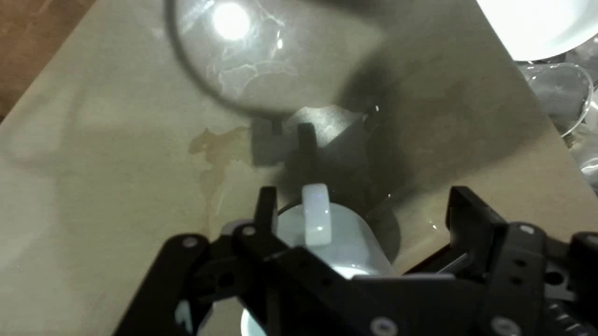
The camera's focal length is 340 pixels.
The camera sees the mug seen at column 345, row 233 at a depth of 19.1 cm.
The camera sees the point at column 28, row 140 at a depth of 20.7 cm.
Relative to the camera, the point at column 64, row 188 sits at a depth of 22.3 cm.
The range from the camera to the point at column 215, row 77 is 19.4 cm.
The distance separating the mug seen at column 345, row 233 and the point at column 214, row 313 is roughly 15.5 cm.
